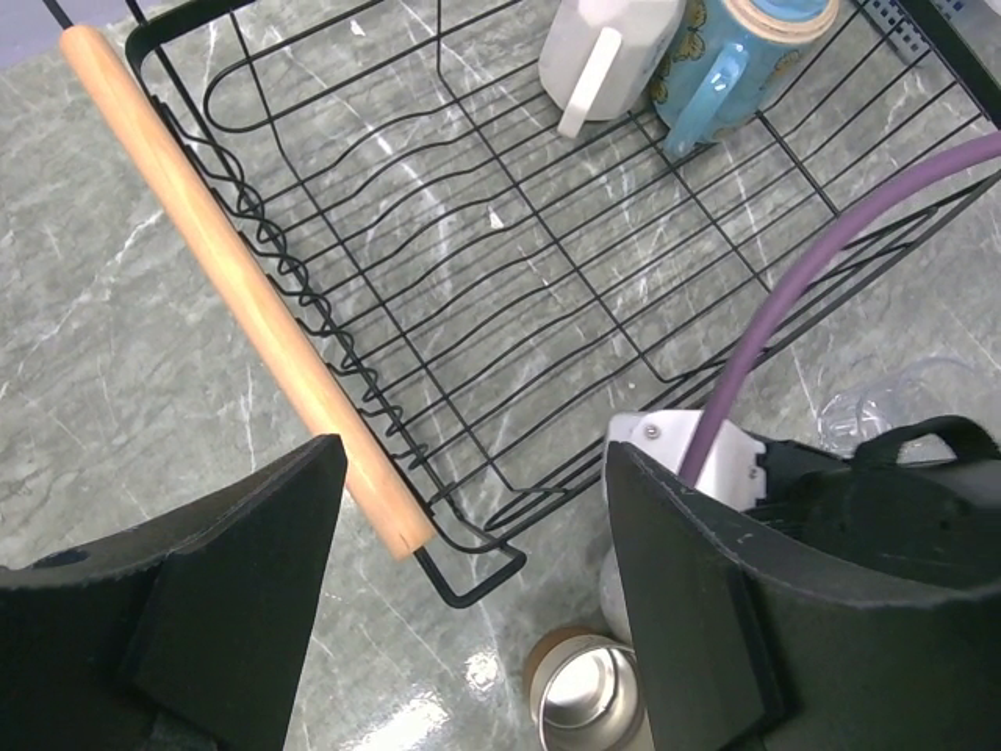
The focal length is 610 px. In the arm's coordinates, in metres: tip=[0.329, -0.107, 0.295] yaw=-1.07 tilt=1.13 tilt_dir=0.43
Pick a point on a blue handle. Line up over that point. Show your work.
Blue handle: pixel (724, 74)
Spot straight below the gripper: (435, 504)
Error right in the picture ≈ 0.169 m
Error up in the picture ≈ 0.264 m
Picture right, in the arm's axes = (cos(yaw), sin(yaw)) = (cos(-1.07), sin(-1.07)) = (0.480, -0.877)
Picture up, in the arm's axes = (-sin(yaw), cos(yaw)) = (0.877, 0.480)
Move = error right · picture right + error up · picture up = 0.169 · (0.480, -0.877) + 0.264 · (0.877, 0.480) = (0.313, -0.021) m
Goal = tip + move = (0.329, -0.107) + (0.313, -0.021) = (0.642, -0.128) m
Distance to move = √(0.313² + (-0.021)²) = 0.314 m
Lined up before the move (within 0.02 m)? 0.314 ≥ 0.02, so no
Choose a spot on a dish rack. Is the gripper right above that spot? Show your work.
Dish rack: pixel (505, 285)
Spot straight below the gripper: (435, 504)
Error right in the picture ≈ 0.046 m
Error up in the picture ≈ 0.162 m
Picture right, in the arm's axes = (cos(yaw), sin(yaw)) = (cos(-1.07), sin(-1.07)) = (0.480, -0.877)
Picture up, in the arm's axes = (-sin(yaw), cos(yaw)) = (0.877, 0.480)
Move = error right · picture right + error up · picture up = 0.046 · (0.480, -0.877) + 0.162 · (0.877, 0.480) = (0.164, 0.037) m
Goal = tip + move = (0.329, -0.107) + (0.164, 0.037) = (0.493, -0.070) m
Distance to move = √(0.164² + 0.037²) = 0.168 m
Lined up (within 0.02 m)? 0.168 ≥ 0.02, so no
